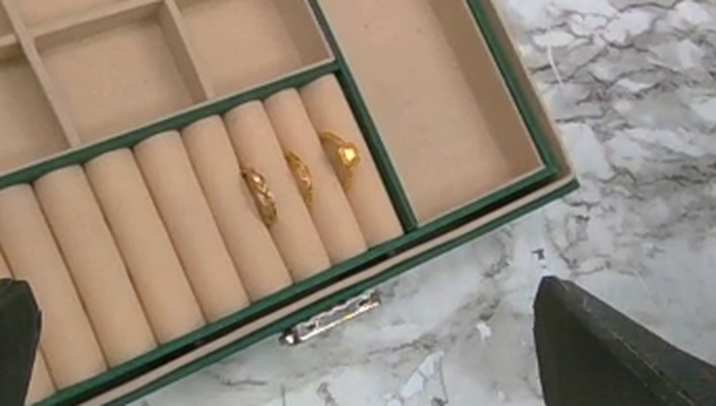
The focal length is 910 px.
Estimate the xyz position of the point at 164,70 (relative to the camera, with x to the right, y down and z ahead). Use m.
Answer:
(-0.067, -0.046, 0.310)

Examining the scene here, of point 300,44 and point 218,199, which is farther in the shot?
point 300,44

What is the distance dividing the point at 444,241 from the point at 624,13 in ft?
0.695

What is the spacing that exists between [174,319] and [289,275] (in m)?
0.042

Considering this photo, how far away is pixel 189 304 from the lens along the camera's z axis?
28.2 centimetres

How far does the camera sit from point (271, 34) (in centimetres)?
32.9

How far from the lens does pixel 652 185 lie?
445 mm

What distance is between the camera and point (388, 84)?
1.144 ft

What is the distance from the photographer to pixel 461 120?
14.08 inches

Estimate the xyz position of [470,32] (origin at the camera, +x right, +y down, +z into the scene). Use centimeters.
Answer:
(4.3, -6.7, 35.6)

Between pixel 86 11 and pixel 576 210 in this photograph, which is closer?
pixel 86 11

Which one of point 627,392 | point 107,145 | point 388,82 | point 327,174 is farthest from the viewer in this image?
point 388,82

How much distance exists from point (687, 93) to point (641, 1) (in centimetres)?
5.3

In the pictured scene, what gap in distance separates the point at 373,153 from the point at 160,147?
0.076 m

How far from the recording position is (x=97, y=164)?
11.06 inches

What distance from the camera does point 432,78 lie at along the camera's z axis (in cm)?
35.8

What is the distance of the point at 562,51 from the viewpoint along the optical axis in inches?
17.40

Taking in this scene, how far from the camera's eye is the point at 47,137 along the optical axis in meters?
0.286

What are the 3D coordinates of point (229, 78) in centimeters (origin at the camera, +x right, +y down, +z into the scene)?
(-4.6, -4.4, 32.0)

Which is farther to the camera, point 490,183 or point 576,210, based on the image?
point 576,210

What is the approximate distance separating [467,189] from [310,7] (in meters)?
0.091

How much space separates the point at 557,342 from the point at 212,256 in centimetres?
17.0

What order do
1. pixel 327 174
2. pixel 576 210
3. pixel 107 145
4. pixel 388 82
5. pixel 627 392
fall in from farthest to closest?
1. pixel 576 210
2. pixel 388 82
3. pixel 327 174
4. pixel 107 145
5. pixel 627 392
